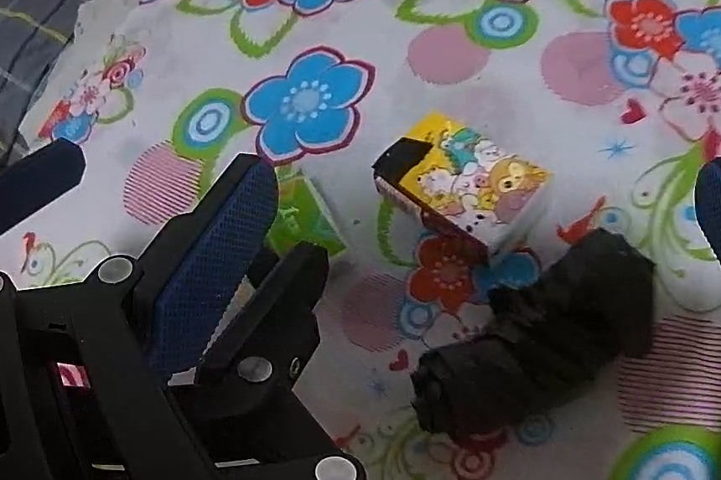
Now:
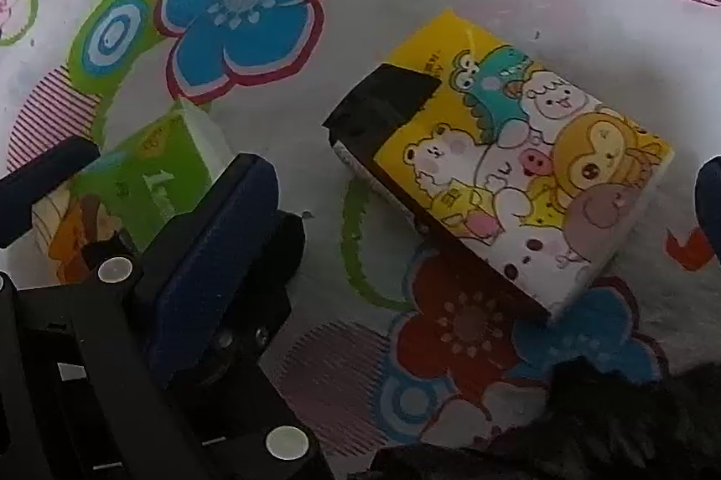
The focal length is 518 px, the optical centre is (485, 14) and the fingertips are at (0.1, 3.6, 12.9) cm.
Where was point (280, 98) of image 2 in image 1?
[338, 161]
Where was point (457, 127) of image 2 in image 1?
[441, 167]
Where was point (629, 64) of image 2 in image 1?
[537, 140]
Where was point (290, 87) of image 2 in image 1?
[343, 154]
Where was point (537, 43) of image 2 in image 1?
[485, 129]
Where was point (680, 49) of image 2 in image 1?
[568, 131]
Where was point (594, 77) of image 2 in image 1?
[517, 146]
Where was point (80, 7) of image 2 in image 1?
[174, 101]
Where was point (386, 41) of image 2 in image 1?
[399, 128]
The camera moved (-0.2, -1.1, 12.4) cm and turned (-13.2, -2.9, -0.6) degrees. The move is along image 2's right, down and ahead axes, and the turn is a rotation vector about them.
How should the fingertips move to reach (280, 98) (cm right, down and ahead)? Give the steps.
In image 1: (338, 161)
Lens distortion: noticeable, but triangulation still works here
With the camera's turn undone = (338, 161) rotated by (13.2, 2.9, 0.6) degrees = (370, 36)
Shift in x = 370 - 280 = 90 px
Pixels from centre = 370 - 485 = -115 px
Depth = (focal length * move right - pixels from centre * move ahead) / shift = (518 * (-0.2) - (-115) * 12.4) / 90 = (-103.6 - (-1426)) / 90 = 1322.4 / 90 = 14.7 cm
Right of the camera: about -6.3 cm
Down from the camera: about 2.6 cm
Offset = (right, down, depth) - fingertips = (-6.3, 2.6, 14.7) - (0.1, 3.6, 12.9) = (-6.4, -1.0, 1.8) cm
Is that point where the fingertips would close? no
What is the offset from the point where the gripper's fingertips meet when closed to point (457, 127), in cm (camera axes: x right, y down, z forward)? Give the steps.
In image 1: (441, 167)
Lens distortion: too large to triangulate
Estimated depth: about 11.8 cm
Right of the camera = (x - centre x) * depth / focal length = (457 - 485) * 11.8 / 518 = -0.6 cm
Down from the camera = (y - centre y) * depth / focal length = (127 - 14) * 11.8 / 518 = 2.6 cm
Offset = (right, down, depth) - fingertips = (-0.6, 2.6, 11.8) - (0.1, 3.6, 12.9) = (-0.7, -1.0, -1.1) cm
Is that point where the fingertips would close? maybe
